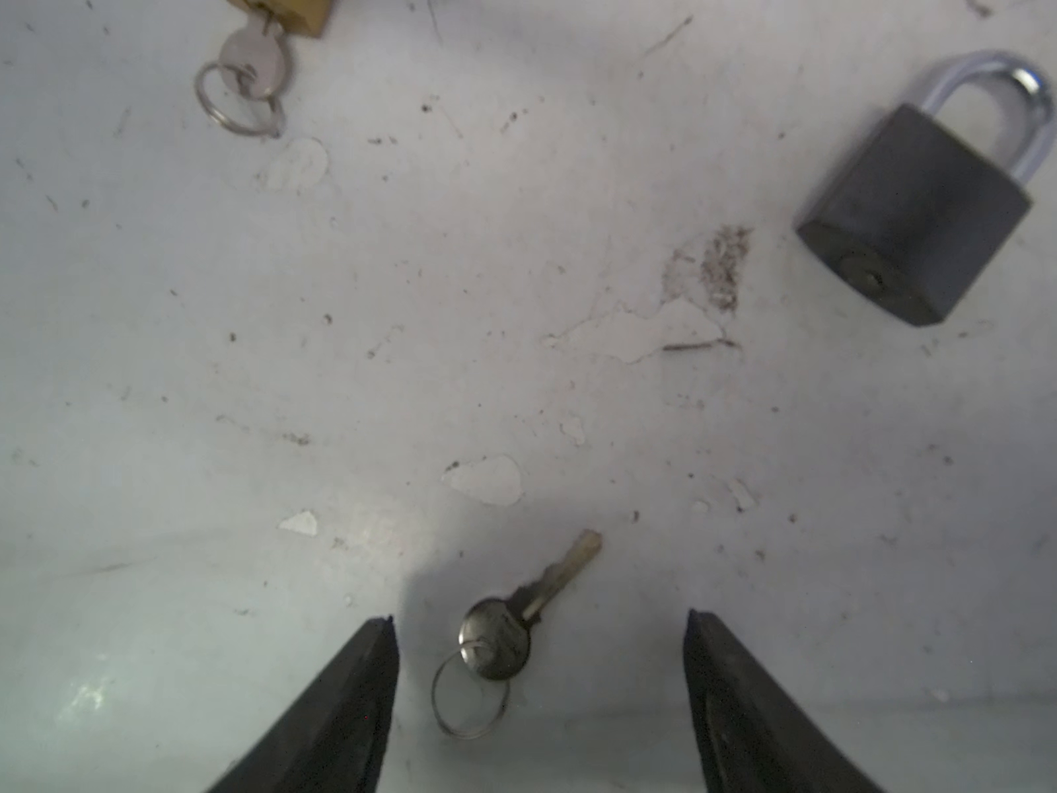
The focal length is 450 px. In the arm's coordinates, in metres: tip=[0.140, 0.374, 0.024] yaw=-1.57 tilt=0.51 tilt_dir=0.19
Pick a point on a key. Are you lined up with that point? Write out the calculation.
Key: at (251, 51)
Where the gripper would land: (535, 622)
Error right in the image ≈ -0.065 m
Error up in the image ≈ 0.125 m
Image right, in the arm's axes = (cos(yaw), sin(yaw)) = (cos(-1.57), sin(-1.57)) = (0.001, -1.000)
Image up, in the arm's axes = (-sin(yaw), cos(yaw)) = (1.000, 0.001)
Move = error right · image right + error up · image up = -0.065 · (0.001, -1.000) + 0.125 · (1.000, 0.001) = (0.125, 0.065) m
New position = tip + move = (0.140, 0.374) + (0.125, 0.065) = (0.265, 0.439) m
Length of the move = √(0.125² + 0.065²) = 0.141 m
Lined up (within 0.02 m)? 0.141 ≥ 0.02, so no
